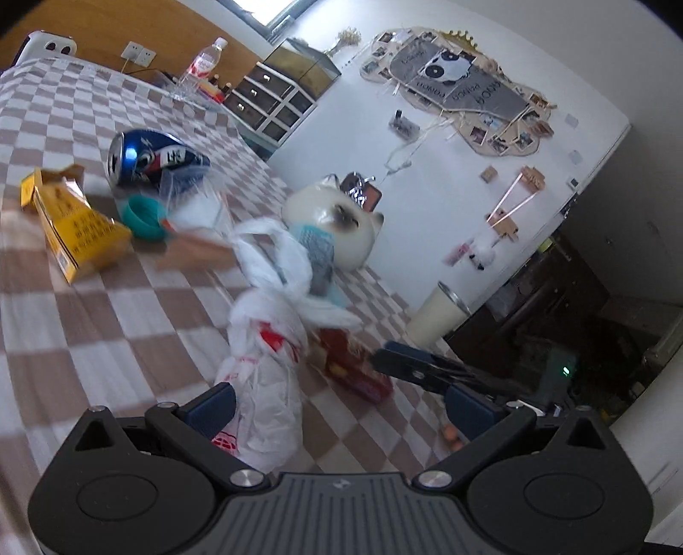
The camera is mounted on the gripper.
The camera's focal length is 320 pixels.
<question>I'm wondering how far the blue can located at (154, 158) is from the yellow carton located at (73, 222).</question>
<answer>13.2 centimeters</answer>
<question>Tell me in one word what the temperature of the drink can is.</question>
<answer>Unknown</answer>
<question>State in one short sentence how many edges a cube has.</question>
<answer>A cube has twelve edges.</answer>
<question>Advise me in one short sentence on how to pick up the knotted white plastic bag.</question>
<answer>Grip it gently by the knotted top and lift slowly so the thin plastic doesn't tear.</answer>
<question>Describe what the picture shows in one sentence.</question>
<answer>A robot gripper faces a table with a checked cloth holding a tied plastic bag, a can, a yellow carton and other clutter, with decorations on the white wall behind.</answer>
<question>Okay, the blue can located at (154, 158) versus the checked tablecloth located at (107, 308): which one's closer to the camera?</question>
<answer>the checked tablecloth</answer>
